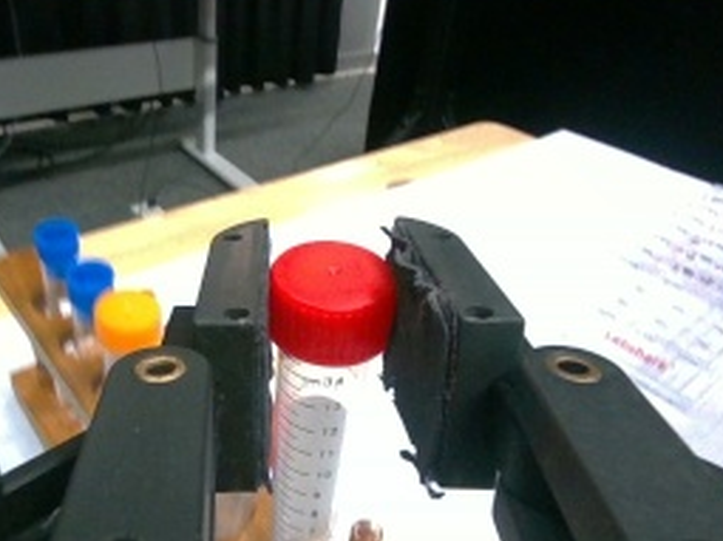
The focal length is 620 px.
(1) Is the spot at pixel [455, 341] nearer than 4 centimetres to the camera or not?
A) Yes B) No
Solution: B
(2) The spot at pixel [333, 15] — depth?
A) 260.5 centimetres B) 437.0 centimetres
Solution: A
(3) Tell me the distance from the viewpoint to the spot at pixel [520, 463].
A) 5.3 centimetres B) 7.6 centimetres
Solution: B
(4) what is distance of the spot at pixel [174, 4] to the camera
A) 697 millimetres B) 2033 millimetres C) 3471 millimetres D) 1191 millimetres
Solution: B
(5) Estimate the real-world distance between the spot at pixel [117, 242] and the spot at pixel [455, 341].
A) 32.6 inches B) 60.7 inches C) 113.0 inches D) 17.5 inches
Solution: D
